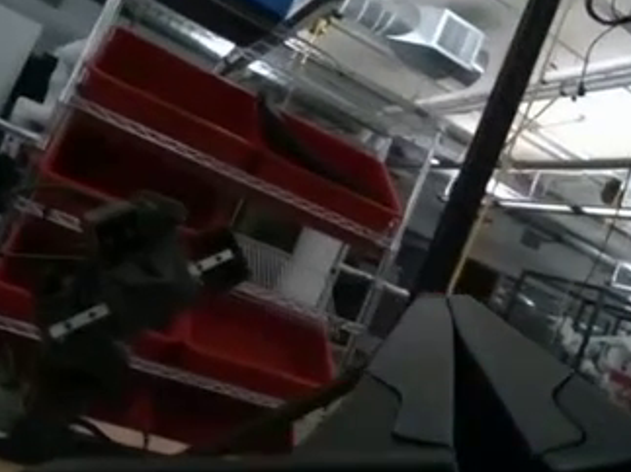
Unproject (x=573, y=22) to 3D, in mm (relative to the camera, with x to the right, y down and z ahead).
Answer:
(1546, -1283, 3586)

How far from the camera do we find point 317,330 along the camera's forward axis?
2475mm

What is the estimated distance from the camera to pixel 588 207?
4.990 metres

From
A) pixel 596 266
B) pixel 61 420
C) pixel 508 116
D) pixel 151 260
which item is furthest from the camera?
pixel 596 266

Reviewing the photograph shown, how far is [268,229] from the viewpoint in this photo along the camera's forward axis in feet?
8.464

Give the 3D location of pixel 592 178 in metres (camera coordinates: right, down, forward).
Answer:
(2.280, -0.470, 4.949)

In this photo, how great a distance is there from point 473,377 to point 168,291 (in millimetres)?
496

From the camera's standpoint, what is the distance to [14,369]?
2.571 feet

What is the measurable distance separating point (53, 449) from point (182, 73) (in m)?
1.901

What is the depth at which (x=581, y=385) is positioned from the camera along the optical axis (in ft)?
0.227

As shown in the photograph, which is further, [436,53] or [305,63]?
[305,63]

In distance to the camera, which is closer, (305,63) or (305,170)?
(305,170)

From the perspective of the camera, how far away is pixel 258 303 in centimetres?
242.8

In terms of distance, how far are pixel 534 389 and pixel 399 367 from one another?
0.052 ft

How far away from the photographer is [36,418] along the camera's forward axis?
0.704 meters

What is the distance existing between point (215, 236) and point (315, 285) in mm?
1939

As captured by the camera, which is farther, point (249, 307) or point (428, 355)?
point (249, 307)

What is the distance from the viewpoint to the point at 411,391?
7.0cm

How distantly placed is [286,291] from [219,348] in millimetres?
370

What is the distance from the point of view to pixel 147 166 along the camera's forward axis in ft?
7.605

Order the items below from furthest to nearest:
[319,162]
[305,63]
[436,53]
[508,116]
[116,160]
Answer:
1. [305,63]
2. [436,53]
3. [319,162]
4. [116,160]
5. [508,116]

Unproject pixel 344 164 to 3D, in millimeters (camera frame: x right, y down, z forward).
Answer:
(125, -290, 2563)

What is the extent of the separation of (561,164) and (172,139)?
3659mm
